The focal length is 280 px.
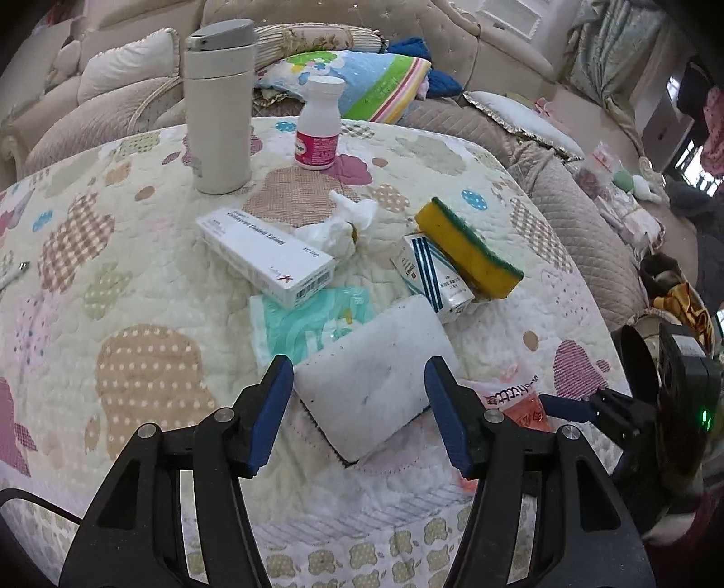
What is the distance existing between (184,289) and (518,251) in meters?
0.356

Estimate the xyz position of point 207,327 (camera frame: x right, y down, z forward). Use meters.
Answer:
(-0.106, 0.022, 0.175)

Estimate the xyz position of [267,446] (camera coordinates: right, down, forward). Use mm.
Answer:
(-29, 48, 76)

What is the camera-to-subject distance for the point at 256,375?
6.57 inches

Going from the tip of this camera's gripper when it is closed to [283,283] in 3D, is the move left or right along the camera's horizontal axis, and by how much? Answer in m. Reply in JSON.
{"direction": "left", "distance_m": 0.042}

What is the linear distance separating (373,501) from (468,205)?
0.338m

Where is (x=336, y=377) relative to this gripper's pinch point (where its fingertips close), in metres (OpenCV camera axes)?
(-0.010, 0.004, -0.004)

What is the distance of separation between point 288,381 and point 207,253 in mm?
152

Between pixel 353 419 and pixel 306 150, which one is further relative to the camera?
pixel 306 150

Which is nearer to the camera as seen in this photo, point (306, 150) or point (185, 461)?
point (185, 461)

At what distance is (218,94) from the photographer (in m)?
0.159

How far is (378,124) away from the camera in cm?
40.9

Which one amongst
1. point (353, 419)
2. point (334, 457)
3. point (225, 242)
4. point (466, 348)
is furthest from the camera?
point (466, 348)

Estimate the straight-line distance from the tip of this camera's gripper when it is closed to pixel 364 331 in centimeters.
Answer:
1.8

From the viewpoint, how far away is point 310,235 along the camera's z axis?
0.618 ft

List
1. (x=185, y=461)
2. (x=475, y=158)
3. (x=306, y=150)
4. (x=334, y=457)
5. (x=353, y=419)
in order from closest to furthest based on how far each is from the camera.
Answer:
(x=185, y=461) → (x=353, y=419) → (x=334, y=457) → (x=306, y=150) → (x=475, y=158)

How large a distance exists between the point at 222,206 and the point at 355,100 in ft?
2.392

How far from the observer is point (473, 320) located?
0.753ft

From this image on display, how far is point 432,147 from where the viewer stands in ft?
1.327

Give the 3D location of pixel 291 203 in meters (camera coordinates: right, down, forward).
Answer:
(-0.066, -0.090, 0.257)

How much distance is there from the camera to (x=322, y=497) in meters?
0.134

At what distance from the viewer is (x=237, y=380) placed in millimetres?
162

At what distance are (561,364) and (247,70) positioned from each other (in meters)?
0.397

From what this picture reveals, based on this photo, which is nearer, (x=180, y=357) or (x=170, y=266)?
(x=180, y=357)

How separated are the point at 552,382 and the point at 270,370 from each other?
0.828 feet

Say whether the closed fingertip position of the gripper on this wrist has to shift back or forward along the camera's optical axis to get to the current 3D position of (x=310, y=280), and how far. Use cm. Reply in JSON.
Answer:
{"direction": "forward", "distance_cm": 3.5}

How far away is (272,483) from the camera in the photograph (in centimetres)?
13.2
